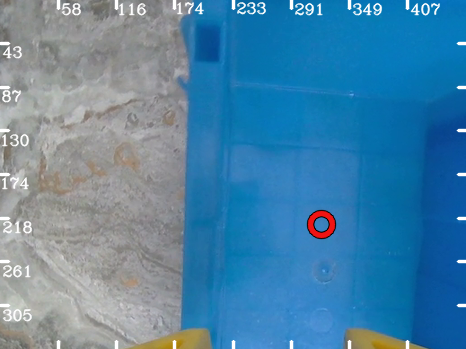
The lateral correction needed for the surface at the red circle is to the right.
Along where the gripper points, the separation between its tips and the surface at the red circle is 13 cm.
